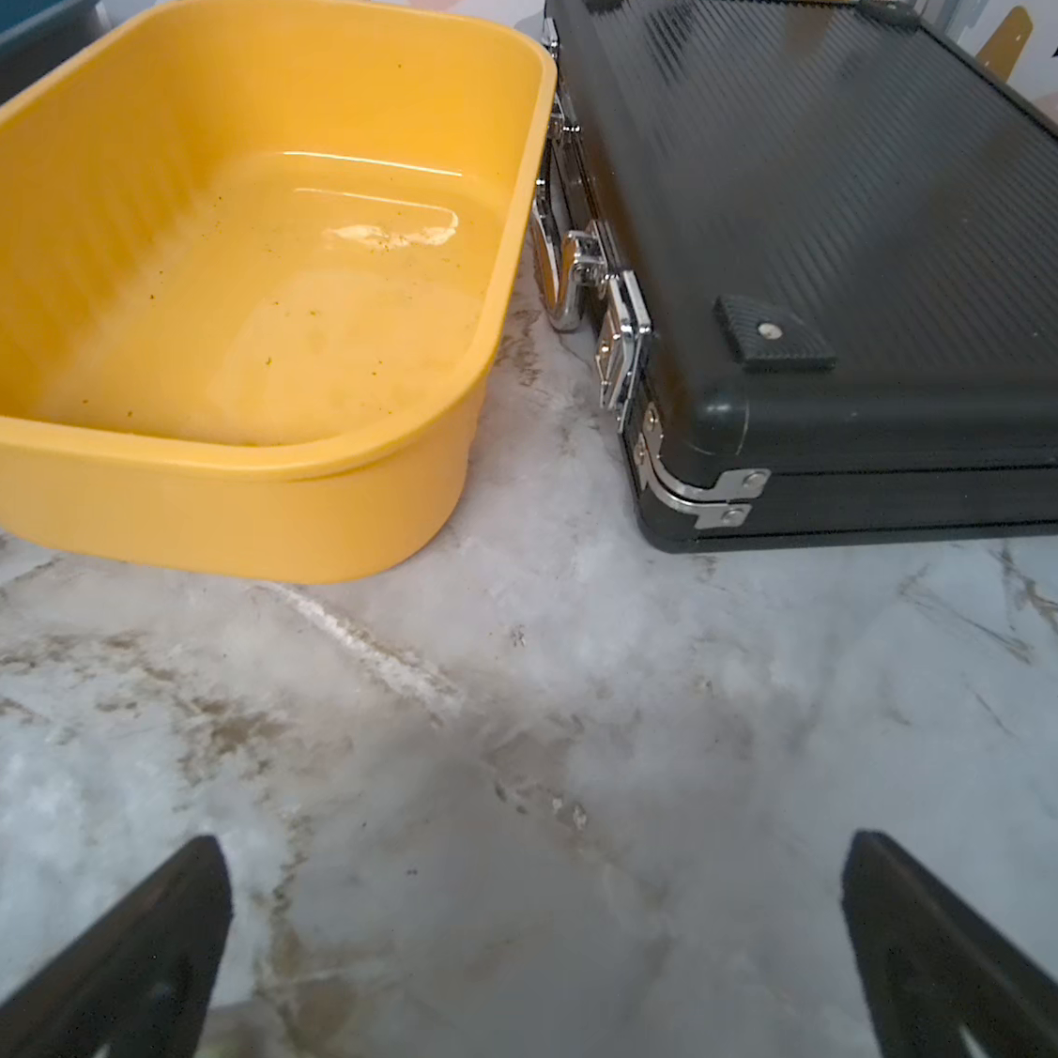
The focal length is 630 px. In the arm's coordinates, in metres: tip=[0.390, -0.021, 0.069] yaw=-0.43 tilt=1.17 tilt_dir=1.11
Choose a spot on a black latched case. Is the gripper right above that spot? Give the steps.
Black latched case: at (920, 337)
Going straight down, the gripper lands at: (527, 935)
Offset right in the image ≈ 0.102 m
Offset up in the image ≈ 0.121 m
Image right, in the arm's axes = (cos(yaw), sin(yaw)) = (cos(-0.43), sin(-0.43)) = (0.909, -0.417)
Image up, in the arm's axes = (-sin(yaw), cos(yaw)) = (0.417, 0.909)
Move = offset right * image right + offset up * image up = 0.102 * (0.909, -0.417) + 0.121 * (0.417, 0.909) = (0.143, 0.067) m
New position = tip + move = (0.390, -0.021) + (0.143, 0.067) = (0.533, 0.046) m
Length of the move = sqrt(0.143^2 + 0.067^2) = 0.158 m
Lined up (within 0.02 m)? 0.158 >= 0.02, so no
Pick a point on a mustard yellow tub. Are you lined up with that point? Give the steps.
Mustard yellow tub: at (162, 310)
Going straight down, the gripper lands at: (527, 935)
Offset right in the image ≈ -0.141 m
Offset up in the image ≈ 0.184 m
Image right, in the arm's axes = (cos(yaw), sin(yaw)) = (cos(-0.43), sin(-0.43)) = (0.909, -0.417)
Image up, in the arm's axes = (-sin(yaw), cos(yaw)) = (0.417, 0.909)
Move = offset right * image right + offset up * image up = -0.141 * (0.909, -0.417) + 0.184 * (0.417, 0.909) = (-0.051, 0.226) m
New position = tip + move = (0.390, -0.021) + (-0.051, 0.226) = (0.339, 0.205) m
Length of the move = sqrt((-0.051)^2 + 0.226^2) = 0.232 m
Lined up (within 0.02 m)? 0.232 >= 0.02, so no
